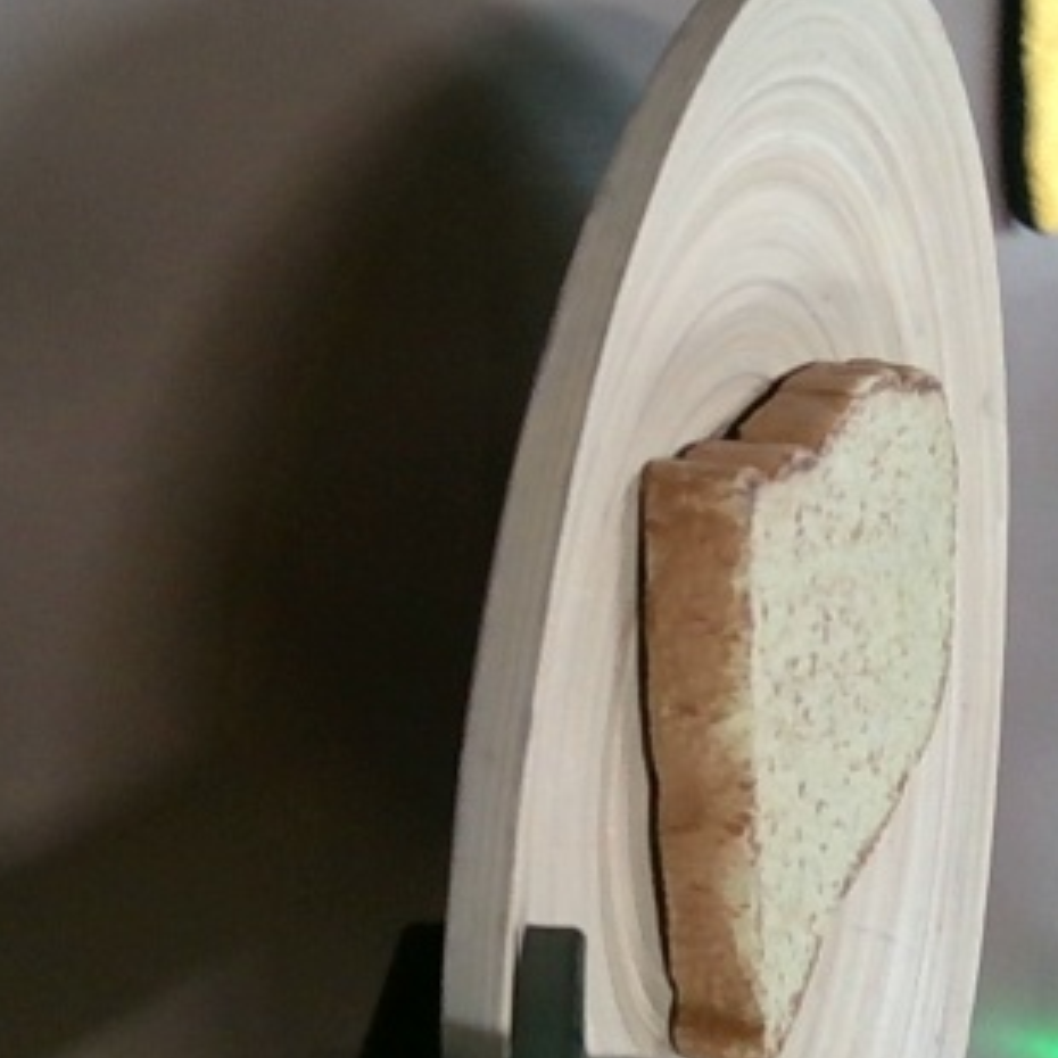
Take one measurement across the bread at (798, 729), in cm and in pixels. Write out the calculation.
Physical size ≈ 11.0 cm
Endpoints: (798, 370), (798, 1008)
Size in pixels = 1008 − 370 = 638 px
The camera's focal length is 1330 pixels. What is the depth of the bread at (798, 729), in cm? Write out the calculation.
Distance = focal length × physical size / size in pixels = 1330 × 11.0 / 638 = 22.9 cm
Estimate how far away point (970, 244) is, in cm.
30.9
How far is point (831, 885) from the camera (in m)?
0.233
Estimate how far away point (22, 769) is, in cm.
17.5
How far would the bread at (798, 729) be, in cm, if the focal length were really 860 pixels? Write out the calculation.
Distance = focal length × physical size / size in pixels = 860 × 11.0 / 638 = 14.8 cm
